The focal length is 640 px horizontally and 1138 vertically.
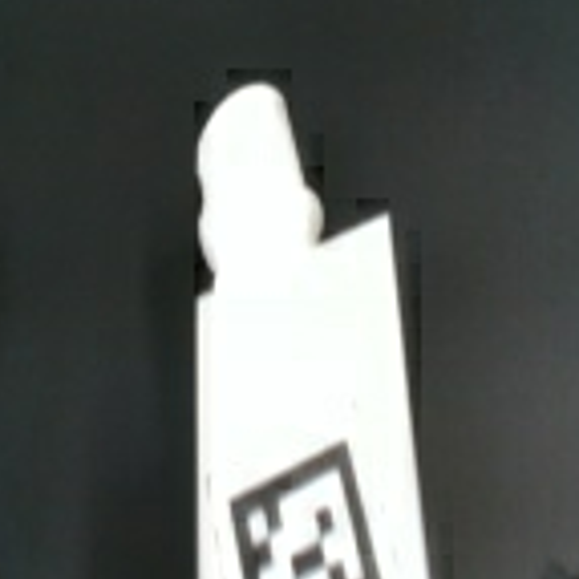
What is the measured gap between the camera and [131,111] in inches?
6.30

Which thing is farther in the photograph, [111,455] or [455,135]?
[455,135]

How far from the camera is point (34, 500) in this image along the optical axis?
13.0cm

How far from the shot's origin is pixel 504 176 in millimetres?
168

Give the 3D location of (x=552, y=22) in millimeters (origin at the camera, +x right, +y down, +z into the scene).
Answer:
(72, -42, 185)

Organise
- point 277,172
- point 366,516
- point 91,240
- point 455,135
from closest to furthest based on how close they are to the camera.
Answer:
1. point 366,516
2. point 277,172
3. point 91,240
4. point 455,135

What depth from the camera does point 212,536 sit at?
98 mm

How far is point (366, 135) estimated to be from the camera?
166 millimetres

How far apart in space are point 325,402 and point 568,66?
111mm

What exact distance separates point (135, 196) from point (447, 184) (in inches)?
3.07

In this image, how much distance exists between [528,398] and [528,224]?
0.088 feet

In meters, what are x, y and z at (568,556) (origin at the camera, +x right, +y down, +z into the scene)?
(0.059, 0.032, 0.142)

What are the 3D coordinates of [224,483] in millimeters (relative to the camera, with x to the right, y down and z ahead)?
(-10, 17, 100)

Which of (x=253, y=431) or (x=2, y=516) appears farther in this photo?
(x=2, y=516)

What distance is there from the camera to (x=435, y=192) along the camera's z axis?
16.4 centimetres

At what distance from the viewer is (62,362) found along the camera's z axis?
13.9cm

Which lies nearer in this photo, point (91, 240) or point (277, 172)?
point (277, 172)

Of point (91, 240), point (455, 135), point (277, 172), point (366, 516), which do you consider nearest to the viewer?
point (366, 516)

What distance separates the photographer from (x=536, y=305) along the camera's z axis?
159 mm

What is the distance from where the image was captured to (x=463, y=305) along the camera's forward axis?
156mm

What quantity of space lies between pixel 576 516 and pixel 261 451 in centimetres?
8.0

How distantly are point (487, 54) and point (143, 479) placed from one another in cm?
11.2

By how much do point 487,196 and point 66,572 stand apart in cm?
11.2
